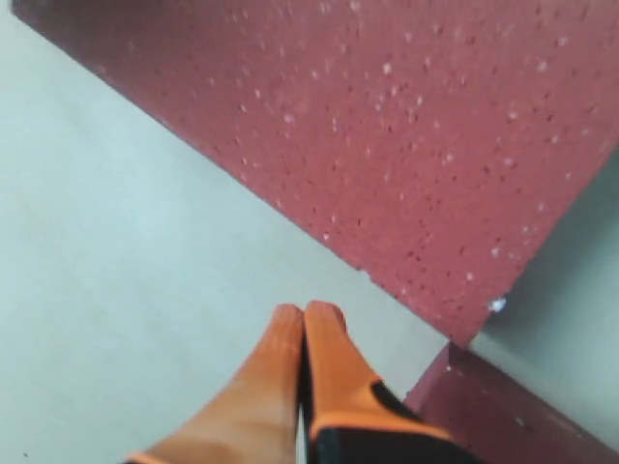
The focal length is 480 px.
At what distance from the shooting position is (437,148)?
15.4 cm

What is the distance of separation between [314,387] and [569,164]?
0.107 m

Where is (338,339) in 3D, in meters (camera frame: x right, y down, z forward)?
(0.006, 0.026, 0.096)

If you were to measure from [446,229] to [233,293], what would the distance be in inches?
4.67

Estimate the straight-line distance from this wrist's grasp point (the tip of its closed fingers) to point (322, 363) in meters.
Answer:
0.034

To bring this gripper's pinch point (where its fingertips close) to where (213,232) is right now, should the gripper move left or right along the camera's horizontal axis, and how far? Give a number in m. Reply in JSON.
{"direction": "left", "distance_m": 0.047}

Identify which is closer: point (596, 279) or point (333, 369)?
point (333, 369)

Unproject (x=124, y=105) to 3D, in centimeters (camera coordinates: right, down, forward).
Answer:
(-9.7, -5.6, 25.4)

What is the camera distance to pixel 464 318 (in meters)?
0.151

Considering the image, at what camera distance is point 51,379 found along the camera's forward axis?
26.9 cm

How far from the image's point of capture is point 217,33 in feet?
0.592

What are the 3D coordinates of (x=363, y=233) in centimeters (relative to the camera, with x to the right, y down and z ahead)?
(1.9, 0.7, 16.2)

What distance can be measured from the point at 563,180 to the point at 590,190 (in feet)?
0.177

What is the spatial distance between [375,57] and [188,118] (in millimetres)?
75

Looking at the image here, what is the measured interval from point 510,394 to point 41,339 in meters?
0.245

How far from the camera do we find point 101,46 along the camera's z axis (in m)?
0.198

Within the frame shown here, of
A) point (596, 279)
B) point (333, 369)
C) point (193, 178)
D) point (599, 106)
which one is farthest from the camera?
point (193, 178)

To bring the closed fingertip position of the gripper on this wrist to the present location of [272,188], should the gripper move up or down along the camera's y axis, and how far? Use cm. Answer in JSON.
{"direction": "up", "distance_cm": 4.1}

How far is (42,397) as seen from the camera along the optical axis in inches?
10.68

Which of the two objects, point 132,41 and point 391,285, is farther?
point 132,41

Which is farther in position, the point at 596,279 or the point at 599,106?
the point at 596,279

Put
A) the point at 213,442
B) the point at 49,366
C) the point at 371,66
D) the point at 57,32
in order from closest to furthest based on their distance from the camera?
the point at 213,442, the point at 371,66, the point at 57,32, the point at 49,366

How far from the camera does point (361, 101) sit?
0.162 meters

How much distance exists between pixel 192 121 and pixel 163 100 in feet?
0.052

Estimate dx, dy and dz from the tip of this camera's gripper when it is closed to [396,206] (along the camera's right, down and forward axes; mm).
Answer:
(30, -34, 39)

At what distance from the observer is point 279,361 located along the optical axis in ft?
0.286

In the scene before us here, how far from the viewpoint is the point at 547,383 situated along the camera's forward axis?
0.190m
